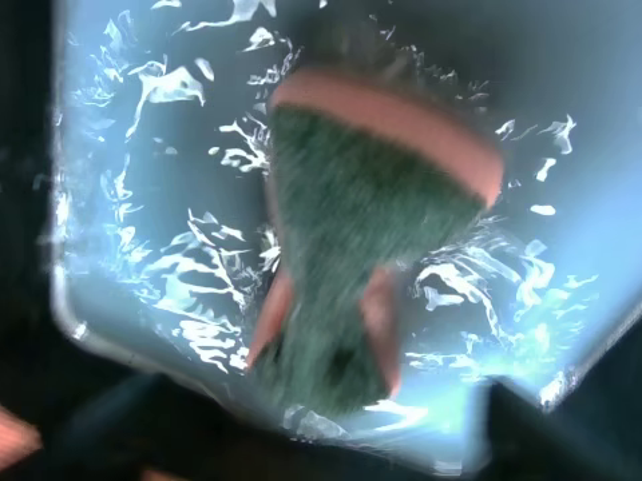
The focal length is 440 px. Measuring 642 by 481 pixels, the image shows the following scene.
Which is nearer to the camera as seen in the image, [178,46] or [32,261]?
[178,46]

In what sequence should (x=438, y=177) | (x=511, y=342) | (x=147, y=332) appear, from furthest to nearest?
1. (x=147, y=332)
2. (x=511, y=342)
3. (x=438, y=177)

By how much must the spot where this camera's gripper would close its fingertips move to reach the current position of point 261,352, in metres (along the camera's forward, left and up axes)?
(0.029, 0.016, 0.002)

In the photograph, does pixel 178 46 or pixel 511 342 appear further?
pixel 511 342

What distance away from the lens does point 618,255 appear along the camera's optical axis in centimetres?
11.1

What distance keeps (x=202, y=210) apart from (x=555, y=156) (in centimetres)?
9.4

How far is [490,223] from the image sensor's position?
0.11 metres

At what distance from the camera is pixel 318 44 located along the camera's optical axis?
9.9 centimetres

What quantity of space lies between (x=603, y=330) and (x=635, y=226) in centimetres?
3.3

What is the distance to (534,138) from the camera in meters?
0.10

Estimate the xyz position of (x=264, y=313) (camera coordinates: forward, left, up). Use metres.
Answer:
(0.126, 0.017, -0.021)

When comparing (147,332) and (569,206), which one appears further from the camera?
(147,332)

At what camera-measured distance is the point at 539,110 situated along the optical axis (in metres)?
0.10

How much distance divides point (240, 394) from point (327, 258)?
8.8cm

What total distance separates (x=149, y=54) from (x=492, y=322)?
11.9cm

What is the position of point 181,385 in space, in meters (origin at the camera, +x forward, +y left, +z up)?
(0.165, 0.053, -0.055)

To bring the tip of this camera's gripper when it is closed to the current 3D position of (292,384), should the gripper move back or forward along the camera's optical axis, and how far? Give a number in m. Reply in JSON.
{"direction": "forward", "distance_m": 0.025}

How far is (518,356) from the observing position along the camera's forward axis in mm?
132

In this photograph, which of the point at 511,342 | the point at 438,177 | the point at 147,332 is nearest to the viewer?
the point at 438,177

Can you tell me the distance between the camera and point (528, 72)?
0.09m

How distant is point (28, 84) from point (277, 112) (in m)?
0.07

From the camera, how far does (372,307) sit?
114 mm

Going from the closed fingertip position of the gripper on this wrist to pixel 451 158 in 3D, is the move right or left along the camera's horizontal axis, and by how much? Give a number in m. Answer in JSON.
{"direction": "right", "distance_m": 0.027}

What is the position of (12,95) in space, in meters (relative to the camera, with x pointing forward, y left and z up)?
(0.111, 0.079, 0.037)

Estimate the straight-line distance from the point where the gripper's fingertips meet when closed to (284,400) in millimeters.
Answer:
33

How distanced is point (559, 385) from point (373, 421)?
6.3 centimetres

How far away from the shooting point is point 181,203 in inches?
4.99
